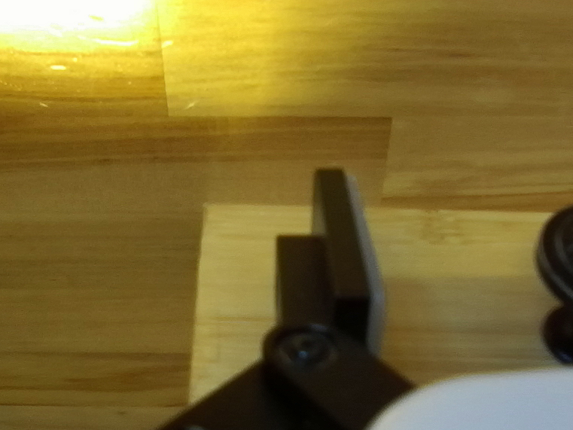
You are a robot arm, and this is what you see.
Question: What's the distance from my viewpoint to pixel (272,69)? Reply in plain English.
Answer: Pixel (272,69) sits about 260 millimetres away.

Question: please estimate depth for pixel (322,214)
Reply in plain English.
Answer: Its depth is about 125 millimetres.

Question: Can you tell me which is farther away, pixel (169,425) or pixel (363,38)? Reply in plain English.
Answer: Pixel (363,38) is further.

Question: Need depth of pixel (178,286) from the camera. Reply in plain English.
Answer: Pixel (178,286) sits about 332 millimetres away.

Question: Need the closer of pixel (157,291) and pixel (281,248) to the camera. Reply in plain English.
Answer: Pixel (281,248), it seems.

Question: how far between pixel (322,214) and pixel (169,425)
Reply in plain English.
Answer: It's about 44 millimetres.

